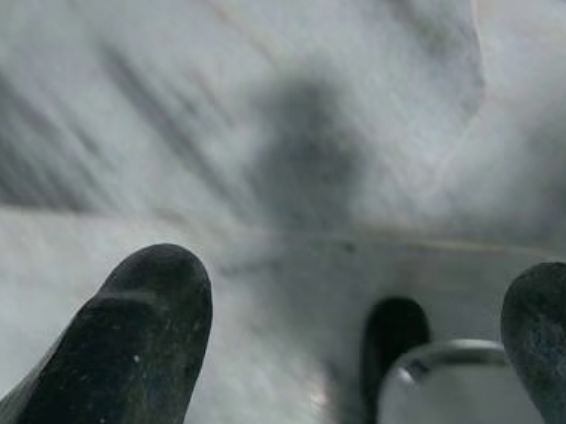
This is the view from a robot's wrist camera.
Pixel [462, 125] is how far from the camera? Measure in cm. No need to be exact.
approximately 66 cm

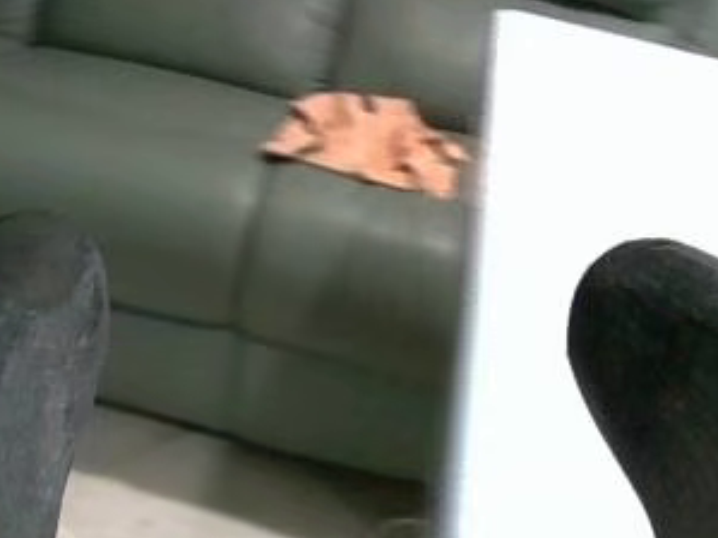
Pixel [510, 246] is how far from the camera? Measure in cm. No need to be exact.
approximately 45 cm

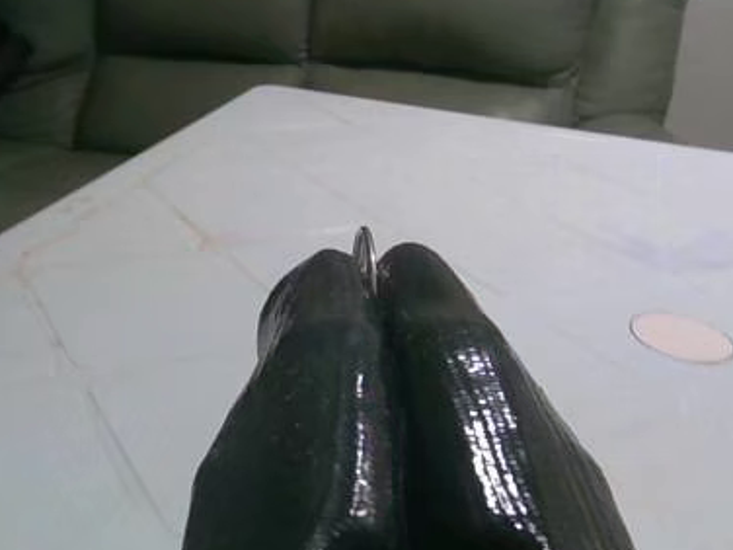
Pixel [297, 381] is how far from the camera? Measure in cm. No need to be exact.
approximately 7 cm

